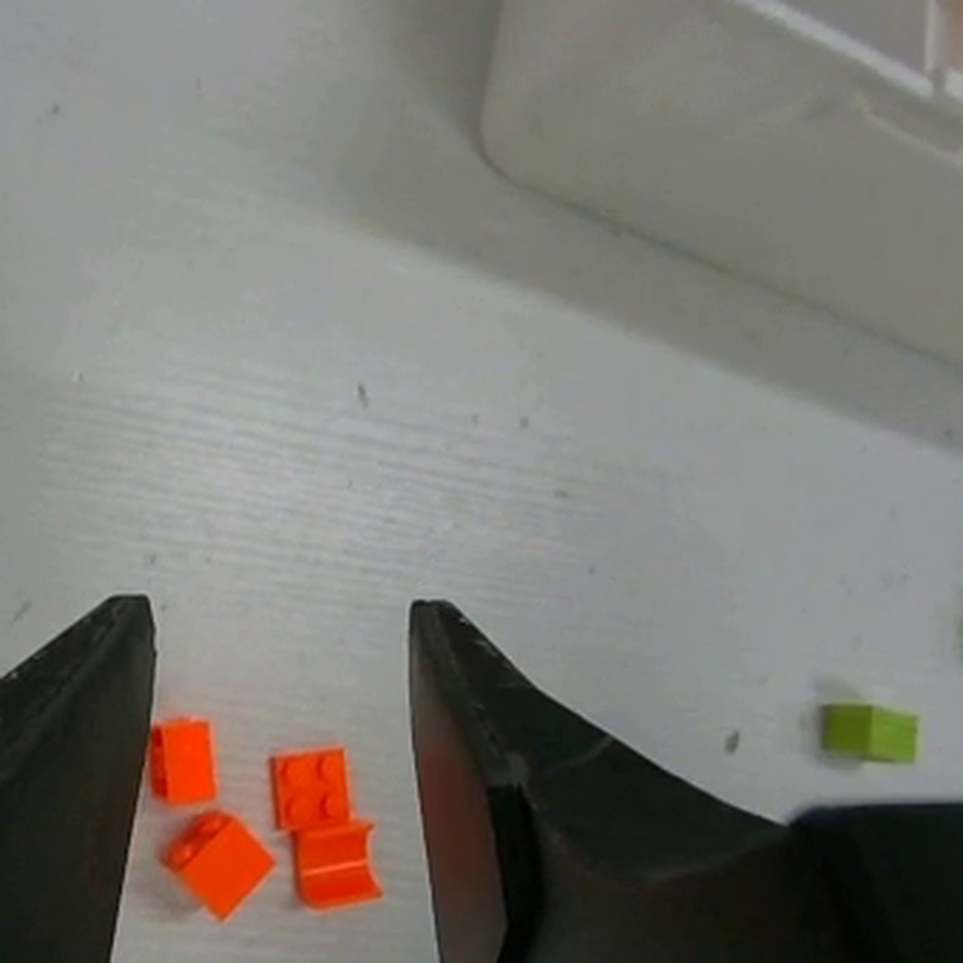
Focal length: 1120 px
Suppose another picture is butted against this photo's left edge. Is the orange brick @ x=311, y=782 nearer that shared border than the opposite edge?
Yes
After a vertical flip (top swapped with bottom), which half of the image would the orange brick @ x=311, y=782 be in, left or right?
Left
